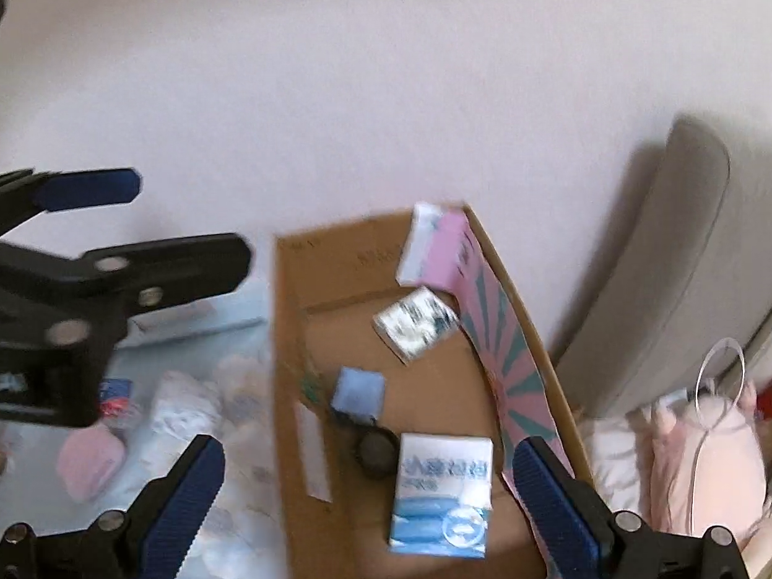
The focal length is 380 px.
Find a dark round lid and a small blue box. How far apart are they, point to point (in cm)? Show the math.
Dark round lid: at (375, 453), depth ≈ 25.5 cm
Small blue box: at (359, 389), depth ≈ 27.1 cm
Offset across the image ≈ 4.4 cm
Depth offset = 27.1 − 25.5 = 1.6 cm
Total distance = √(offset across the image² + depth offset²) = √(4.4² + 1.6²) = 4.7 cm
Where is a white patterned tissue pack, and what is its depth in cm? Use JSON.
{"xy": [416, 324], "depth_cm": 31.0}
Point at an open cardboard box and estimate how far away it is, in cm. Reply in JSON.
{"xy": [304, 534], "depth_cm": 17.9}
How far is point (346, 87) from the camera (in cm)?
22.0
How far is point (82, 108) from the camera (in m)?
0.19
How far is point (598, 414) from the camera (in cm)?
52.0
